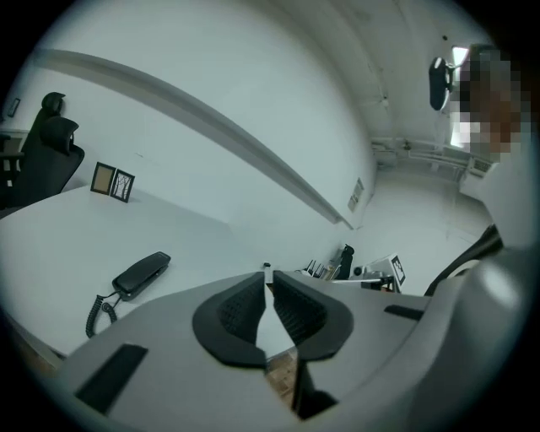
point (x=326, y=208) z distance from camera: 69.9 inches
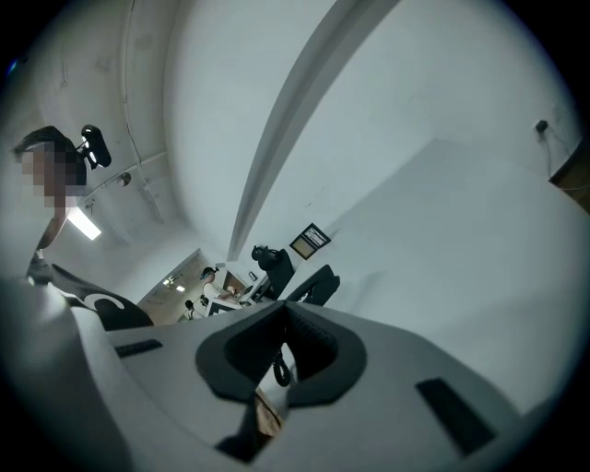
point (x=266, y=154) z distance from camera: 35.6 inches
